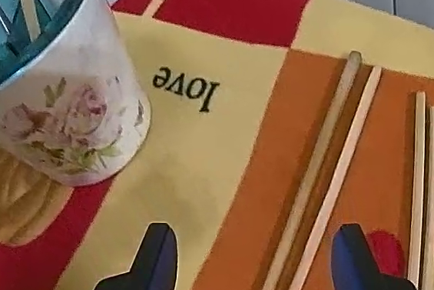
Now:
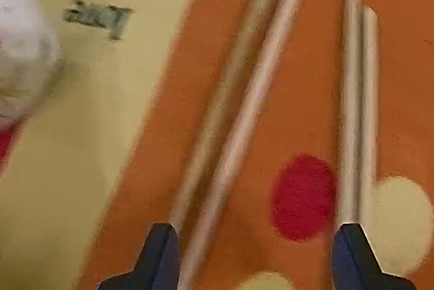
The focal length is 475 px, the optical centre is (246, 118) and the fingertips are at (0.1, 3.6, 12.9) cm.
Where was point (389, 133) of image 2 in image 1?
out of view
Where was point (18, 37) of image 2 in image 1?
[122, 104]
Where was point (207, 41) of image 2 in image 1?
[292, 124]
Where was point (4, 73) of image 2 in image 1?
[106, 136]
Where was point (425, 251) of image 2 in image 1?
out of view
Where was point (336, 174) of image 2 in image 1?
[405, 248]
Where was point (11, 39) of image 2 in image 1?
[116, 106]
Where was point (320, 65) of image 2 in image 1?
[392, 154]
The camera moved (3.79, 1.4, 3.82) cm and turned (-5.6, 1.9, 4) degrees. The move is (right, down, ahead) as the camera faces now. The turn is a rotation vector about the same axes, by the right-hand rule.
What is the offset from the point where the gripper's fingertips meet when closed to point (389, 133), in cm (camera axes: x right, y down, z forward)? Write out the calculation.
Same point in image 1: out of view, so can't triangulate
Estimated depth ≈ 19.4 cm
Right of the camera ≈ 6.0 cm
Down from the camera ≈ 0.6 cm
From the fingertips = (right, down, depth) − fingertips = (6.0, 0.6, 19.4) − (0.1, 3.6, 12.9) = (5.9, -3.0, 6.5) cm
Is that point where the fingertips would close? no
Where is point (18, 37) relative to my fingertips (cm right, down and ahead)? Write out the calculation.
Same point in image 1: (122, 104)
Lens distortion: too large to triangulate
Estimated depth ≈ 23.0 cm
Right of the camera ≈ -12.2 cm
Down from the camera ≈ -4.3 cm
From the fingertips = (right, down, depth) − fingertips = (-12.2, -4.3, 23.0) − (0.1, 3.6, 12.9) = (-12.3, -7.9, 10.1) cm
Is that point where the fingertips would close? no
